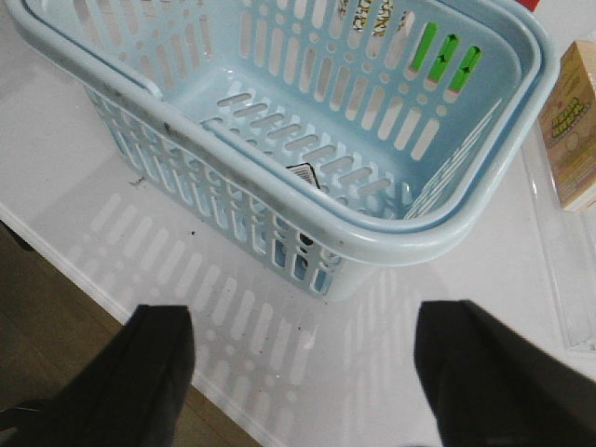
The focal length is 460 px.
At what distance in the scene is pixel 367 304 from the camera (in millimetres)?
396

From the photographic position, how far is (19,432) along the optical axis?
0.231ft

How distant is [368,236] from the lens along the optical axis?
0.700 ft

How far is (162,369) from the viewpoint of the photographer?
0.09 m

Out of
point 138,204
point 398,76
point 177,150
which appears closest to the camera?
point 177,150

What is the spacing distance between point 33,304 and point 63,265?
89.4cm

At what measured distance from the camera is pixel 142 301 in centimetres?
37.7

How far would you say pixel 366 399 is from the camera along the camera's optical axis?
358 mm

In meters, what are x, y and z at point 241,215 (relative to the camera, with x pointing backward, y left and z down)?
(-0.357, 0.042, 0.002)

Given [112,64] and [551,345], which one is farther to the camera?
[551,345]

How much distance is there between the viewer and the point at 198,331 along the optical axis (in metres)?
0.37

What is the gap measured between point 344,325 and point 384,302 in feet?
0.14

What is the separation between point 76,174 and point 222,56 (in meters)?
0.19

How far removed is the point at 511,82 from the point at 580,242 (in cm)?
22.7

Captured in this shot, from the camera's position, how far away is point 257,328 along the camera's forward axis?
37.5cm

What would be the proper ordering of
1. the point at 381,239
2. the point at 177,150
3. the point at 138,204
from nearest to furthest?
the point at 381,239 → the point at 177,150 → the point at 138,204

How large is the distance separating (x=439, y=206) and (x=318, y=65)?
0.811 feet

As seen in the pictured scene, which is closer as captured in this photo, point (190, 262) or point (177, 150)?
point (177, 150)

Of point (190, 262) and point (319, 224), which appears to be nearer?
point (319, 224)

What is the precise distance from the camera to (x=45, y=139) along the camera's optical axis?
17.42 inches

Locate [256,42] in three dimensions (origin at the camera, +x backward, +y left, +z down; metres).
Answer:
(-0.462, 0.039, -0.171)

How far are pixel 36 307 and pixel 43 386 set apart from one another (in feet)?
0.64

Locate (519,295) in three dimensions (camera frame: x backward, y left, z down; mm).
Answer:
(-416, -202, 75)
